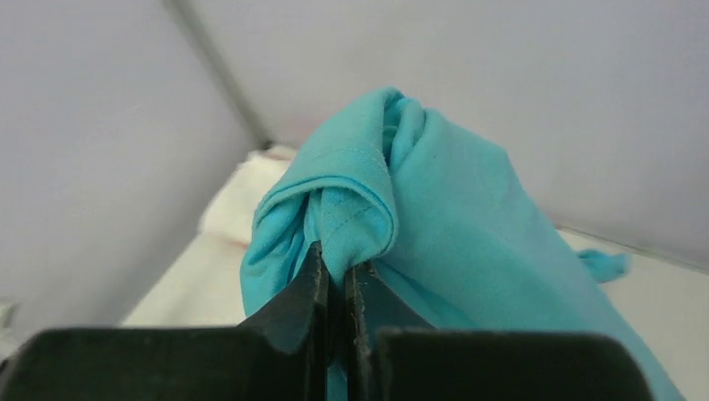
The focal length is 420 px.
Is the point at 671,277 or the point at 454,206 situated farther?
the point at 671,277

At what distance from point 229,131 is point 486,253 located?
95.9cm

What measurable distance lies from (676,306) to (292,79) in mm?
698

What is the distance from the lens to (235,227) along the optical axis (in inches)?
33.16

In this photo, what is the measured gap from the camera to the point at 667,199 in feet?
1.822

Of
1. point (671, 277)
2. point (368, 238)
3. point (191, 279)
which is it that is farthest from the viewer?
point (191, 279)

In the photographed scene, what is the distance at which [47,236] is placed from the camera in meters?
0.747

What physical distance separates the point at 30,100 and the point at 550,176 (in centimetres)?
83.3

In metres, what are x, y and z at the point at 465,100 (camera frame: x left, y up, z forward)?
(-0.157, 0.142, 0.602)

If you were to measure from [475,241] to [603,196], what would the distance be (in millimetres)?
559

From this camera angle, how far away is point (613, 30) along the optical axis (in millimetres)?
422

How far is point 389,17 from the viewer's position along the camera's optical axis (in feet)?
1.808

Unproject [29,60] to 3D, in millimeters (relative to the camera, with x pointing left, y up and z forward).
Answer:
(520, 225, 650)

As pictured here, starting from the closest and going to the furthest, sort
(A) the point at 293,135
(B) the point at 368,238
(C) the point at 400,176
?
(B) the point at 368,238, (C) the point at 400,176, (A) the point at 293,135

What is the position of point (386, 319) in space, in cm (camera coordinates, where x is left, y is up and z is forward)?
(-0.6, -2.2, 7.8)

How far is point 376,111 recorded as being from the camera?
0.150 metres

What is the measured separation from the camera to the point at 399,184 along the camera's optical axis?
142mm

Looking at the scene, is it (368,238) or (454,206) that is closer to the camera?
(368,238)

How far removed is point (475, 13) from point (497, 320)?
435 mm

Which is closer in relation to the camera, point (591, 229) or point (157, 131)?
point (591, 229)

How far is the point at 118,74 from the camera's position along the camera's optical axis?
30.28 inches

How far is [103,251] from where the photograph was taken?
844 millimetres

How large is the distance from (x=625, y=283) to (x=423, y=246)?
24.56 inches
